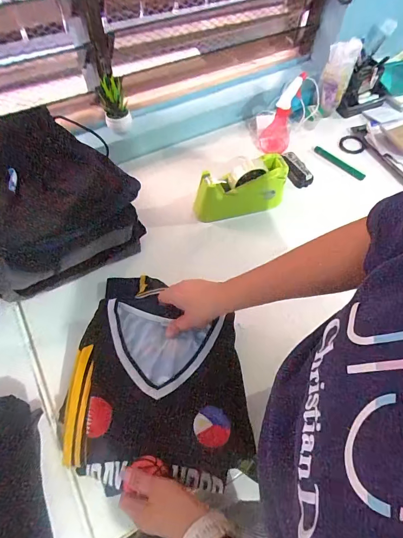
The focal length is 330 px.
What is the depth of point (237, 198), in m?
0.682
